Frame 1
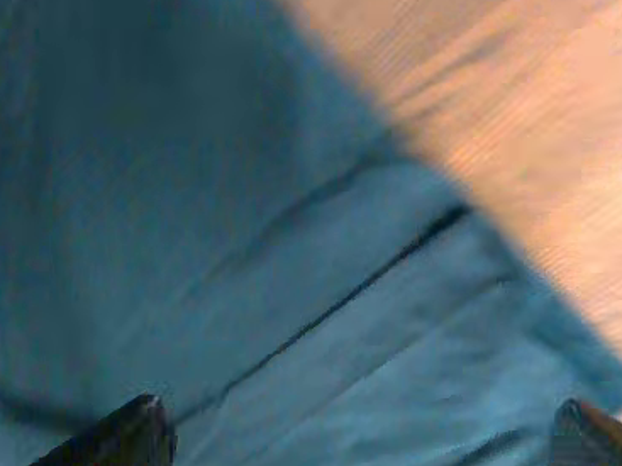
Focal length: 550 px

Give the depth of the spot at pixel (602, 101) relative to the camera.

20.4 cm

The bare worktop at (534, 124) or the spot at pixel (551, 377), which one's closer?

the bare worktop at (534, 124)

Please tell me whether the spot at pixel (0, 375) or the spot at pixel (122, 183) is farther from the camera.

the spot at pixel (0, 375)

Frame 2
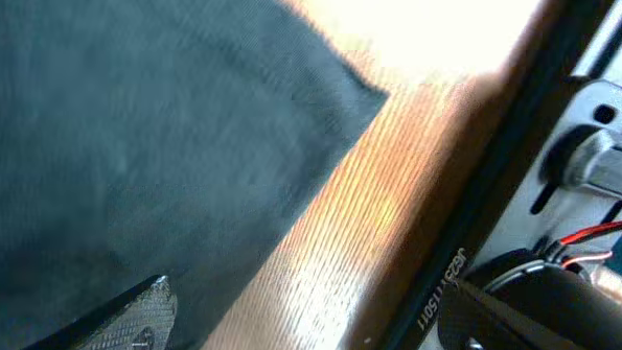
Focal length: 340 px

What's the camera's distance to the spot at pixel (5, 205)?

11.8 cm

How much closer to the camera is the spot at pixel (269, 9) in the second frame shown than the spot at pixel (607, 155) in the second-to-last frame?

9.9 cm

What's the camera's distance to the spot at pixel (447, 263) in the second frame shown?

15.9 cm

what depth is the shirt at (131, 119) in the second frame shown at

11.5 cm

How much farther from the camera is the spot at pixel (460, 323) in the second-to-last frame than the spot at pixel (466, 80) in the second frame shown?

12.5 cm

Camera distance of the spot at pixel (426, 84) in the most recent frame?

13.4 cm

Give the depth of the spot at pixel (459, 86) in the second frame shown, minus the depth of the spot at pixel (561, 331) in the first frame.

-10.3 cm

